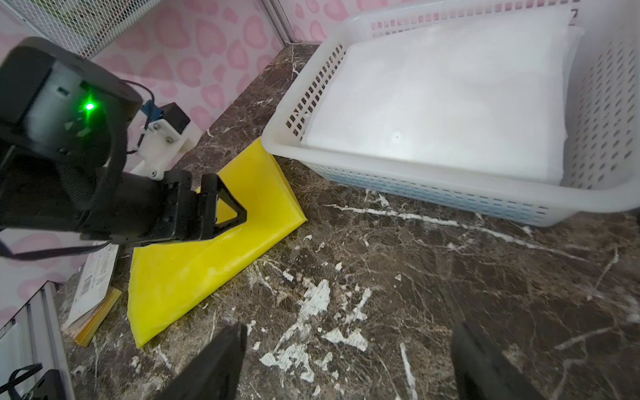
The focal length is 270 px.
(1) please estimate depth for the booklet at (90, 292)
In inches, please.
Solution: approx. 18.8 in
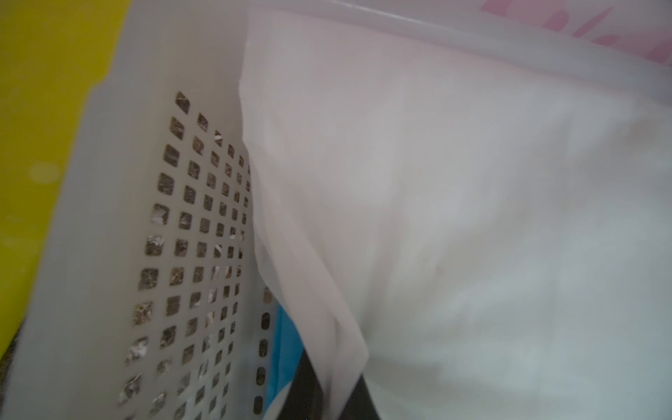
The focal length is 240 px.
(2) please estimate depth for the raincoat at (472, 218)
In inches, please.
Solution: approx. 2.9 in
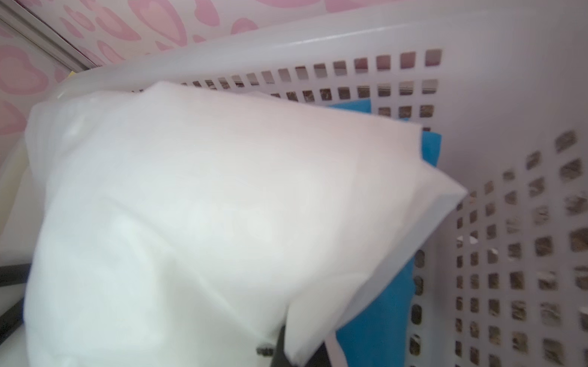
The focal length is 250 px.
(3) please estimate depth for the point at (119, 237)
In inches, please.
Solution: approx. 3.2 in
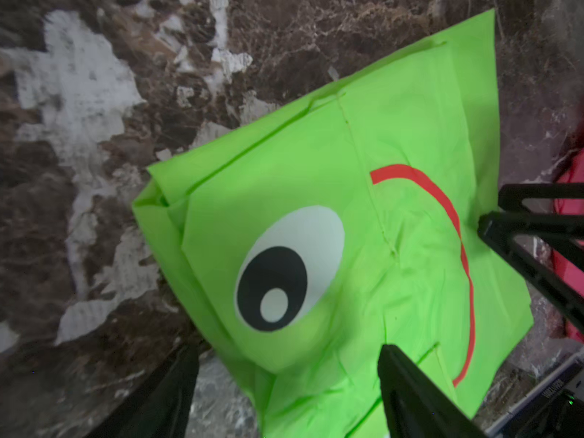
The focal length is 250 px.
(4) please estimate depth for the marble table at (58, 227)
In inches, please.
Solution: approx. 3.2 in
